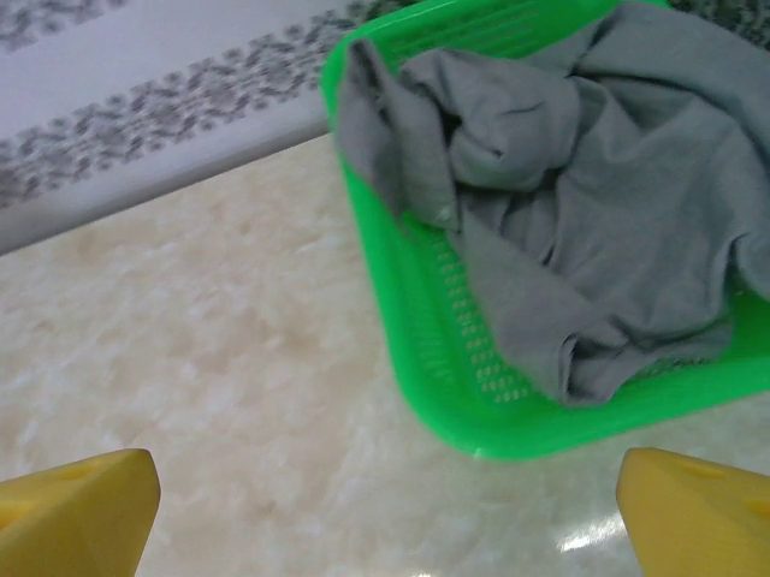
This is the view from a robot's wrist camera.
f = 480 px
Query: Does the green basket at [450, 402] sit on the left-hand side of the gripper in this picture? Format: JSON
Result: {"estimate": false}
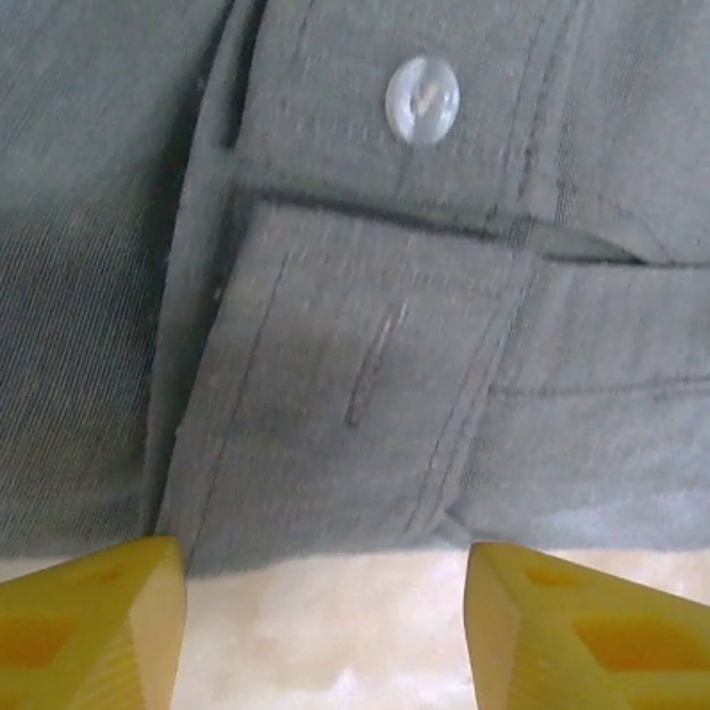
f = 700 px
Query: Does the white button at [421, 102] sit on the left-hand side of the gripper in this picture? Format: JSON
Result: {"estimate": false}
